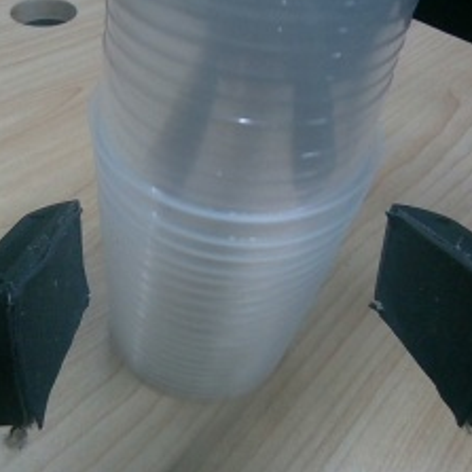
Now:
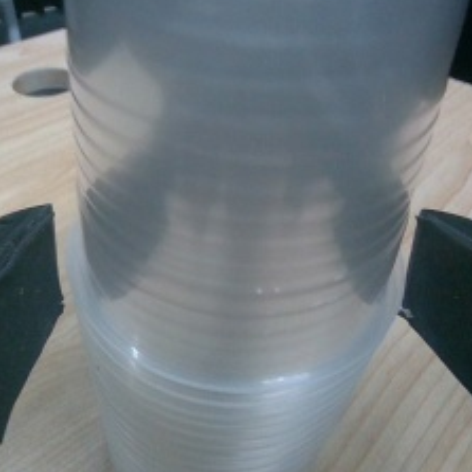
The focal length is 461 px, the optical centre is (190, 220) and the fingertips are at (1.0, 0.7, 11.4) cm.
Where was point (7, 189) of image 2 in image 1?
[11, 114]
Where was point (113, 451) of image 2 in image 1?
[117, 339]
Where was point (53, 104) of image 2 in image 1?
[52, 35]
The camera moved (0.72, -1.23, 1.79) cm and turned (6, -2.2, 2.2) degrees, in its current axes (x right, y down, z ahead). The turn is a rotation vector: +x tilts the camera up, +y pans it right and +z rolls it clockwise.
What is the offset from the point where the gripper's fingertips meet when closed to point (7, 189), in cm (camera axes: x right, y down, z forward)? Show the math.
In image 1: (11, 114)
Lens distortion: small
Corrected for the turn = (11, 114) rotated by (-6, 2.2, -2.2) degrees = (31, 171)
Disparity in x = 31 - 7 = 24 px
Pixels from centre = 31 - 190 = -159 px
Depth = (focal length * move right - pixels from centre * move ahead) / disparity = (461 * 0.72 - (-159) * 1.79) / 24 = (331.92 - (-284.61)) / 24 = 616.53 / 24 = 25.7 cm
Right of the camera = (x - centre x) * depth / focal length = (7 - 190) * 25.7 / 461 = -10.2 cm
Down from the camera = (y - centre y) * depth / focal length = (189 - 220) * 25.7 / 461 = -1.7 cm
Offset = (right, down, depth) - fingertips = (-10.2, -1.7, 25.7) - (1.0, 0.7, 11.4) = (-11.2, -2.4, 14.3) cm
Would the fingertips close on that exact spot? no
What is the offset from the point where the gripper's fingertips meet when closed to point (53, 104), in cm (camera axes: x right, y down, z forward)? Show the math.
In image 1: (52, 35)
Lens distortion: small, but the point shifts too little to triangulate reliably
Estimated depth ~ 32.9 cm
Right of the camera = (x - centre x) * depth / focal length = (53 - 190) * 32.9 / 461 = -9.8 cm
Down from the camera = (y - centre y) * depth / focal length = (104 - 220) * 32.9 / 461 = -8.3 cm
Offset = (right, down, depth) - fingertips = (-9.8, -8.3, 32.9) - (1.0, 0.7, 11.4) = (-10.8, -9.0, 21.5) cm
Would the fingertips close on that exact spot? no
